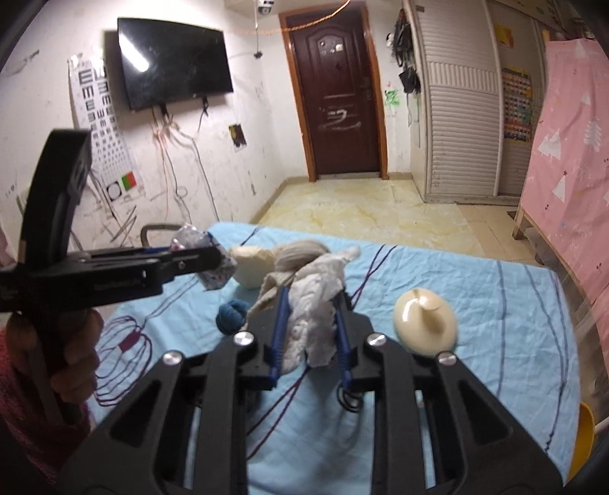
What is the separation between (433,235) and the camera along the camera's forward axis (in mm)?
1494

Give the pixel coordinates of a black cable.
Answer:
(348, 400)

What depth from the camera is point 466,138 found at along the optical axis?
145.3 centimetres

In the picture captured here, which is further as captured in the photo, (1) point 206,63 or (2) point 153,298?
(1) point 206,63

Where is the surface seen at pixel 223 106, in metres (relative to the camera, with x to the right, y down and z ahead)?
(-0.624, -0.975, 1.437)

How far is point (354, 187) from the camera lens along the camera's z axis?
7.739 feet

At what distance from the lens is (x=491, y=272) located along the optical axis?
214 mm

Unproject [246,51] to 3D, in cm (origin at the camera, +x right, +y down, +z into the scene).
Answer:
(-57.6, -176.2, 160.9)

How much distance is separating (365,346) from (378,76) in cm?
248.9

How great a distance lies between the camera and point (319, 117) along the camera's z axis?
7.480ft

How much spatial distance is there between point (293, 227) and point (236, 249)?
163.0cm

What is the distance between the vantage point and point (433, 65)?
1.21 meters

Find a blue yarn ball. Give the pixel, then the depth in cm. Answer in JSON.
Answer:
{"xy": [230, 316], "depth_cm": 20.8}

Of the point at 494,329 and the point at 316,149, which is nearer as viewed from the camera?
the point at 494,329

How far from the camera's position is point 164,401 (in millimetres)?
45

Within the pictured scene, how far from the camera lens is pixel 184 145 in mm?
1126

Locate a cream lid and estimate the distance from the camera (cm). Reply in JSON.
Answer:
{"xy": [424, 328], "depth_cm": 17.6}

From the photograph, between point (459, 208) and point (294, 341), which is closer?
point (294, 341)

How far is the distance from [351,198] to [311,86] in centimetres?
128.9

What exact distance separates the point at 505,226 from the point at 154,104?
8.099 feet
